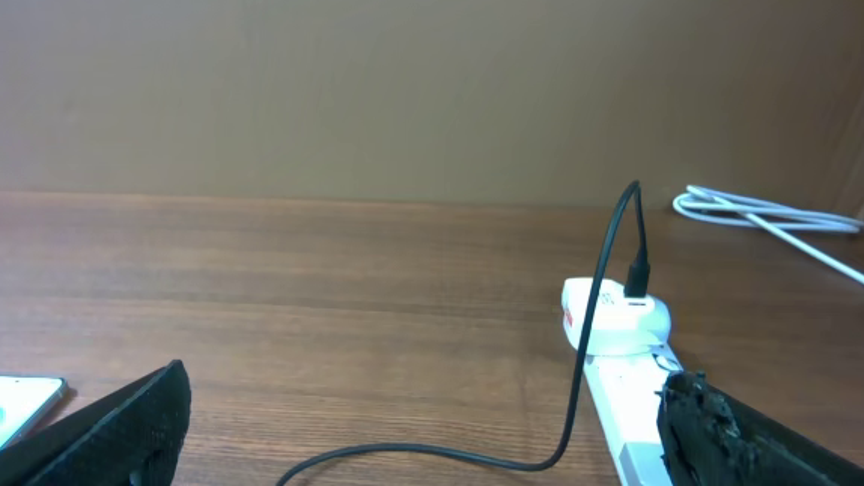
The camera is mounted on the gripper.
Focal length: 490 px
(1) Does reaching the phone at [0, 403] mean moving the hand left or right?
Solution: left
(2) Self-check: in my camera frame, up or down to aim at the phone at [0, 403]?
Solution: down
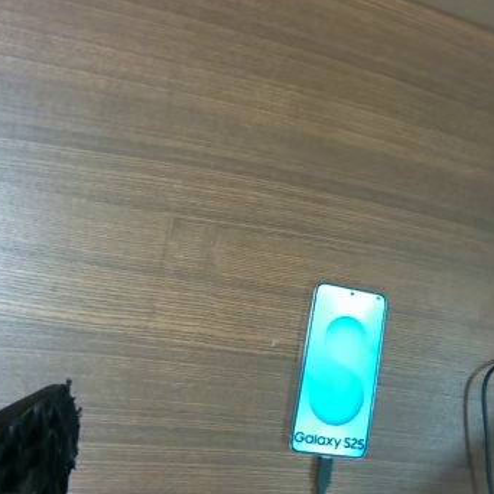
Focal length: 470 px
(3) Does reaching the phone at [340, 367] mean moving the hand left or right?
Solution: right
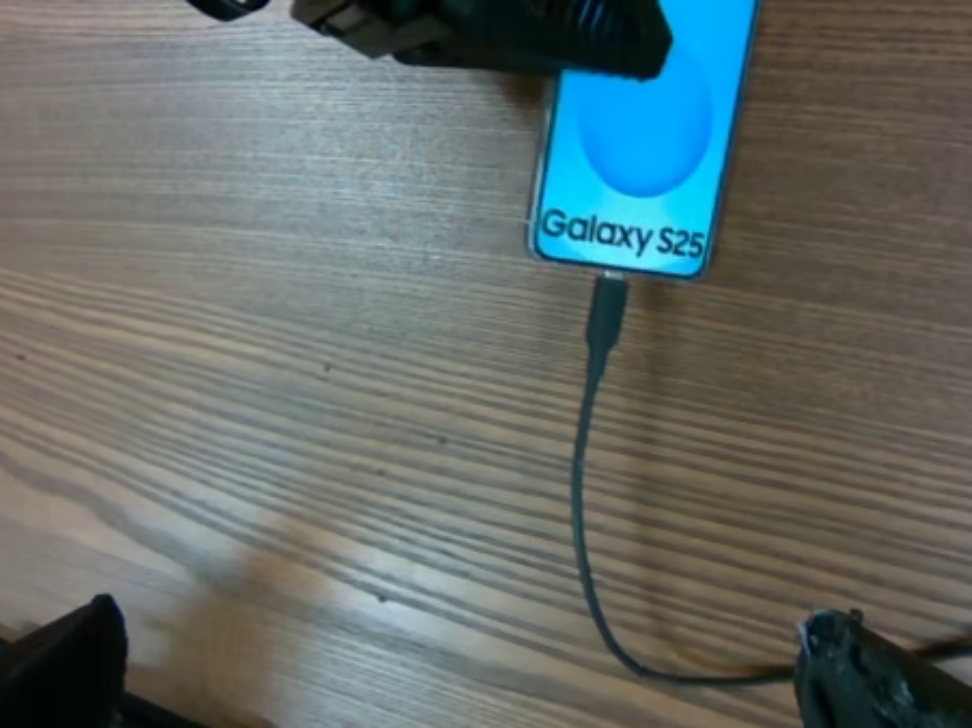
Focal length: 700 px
(4) Does reaching the phone at [639, 132] mean moving the hand left or right?
Solution: right
